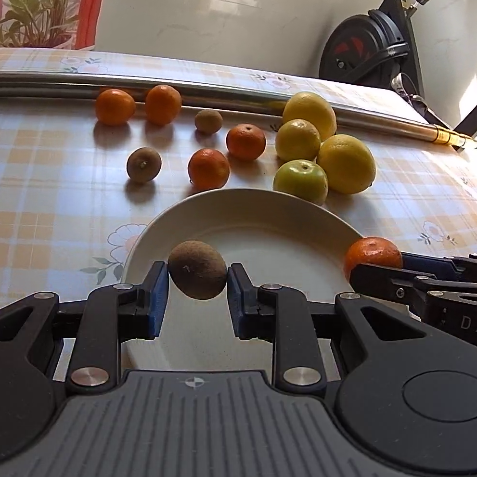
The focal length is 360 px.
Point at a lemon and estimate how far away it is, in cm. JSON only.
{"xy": [347, 162], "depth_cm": 31.5}
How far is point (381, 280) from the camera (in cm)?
17.6
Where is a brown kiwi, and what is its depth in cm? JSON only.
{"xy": [144, 162], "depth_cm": 28.1}
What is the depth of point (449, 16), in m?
1.06
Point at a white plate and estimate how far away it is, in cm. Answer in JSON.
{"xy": [286, 241], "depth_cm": 27.1}
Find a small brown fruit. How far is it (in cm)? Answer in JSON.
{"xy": [208, 121], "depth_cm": 35.7}
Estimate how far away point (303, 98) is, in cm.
37.1
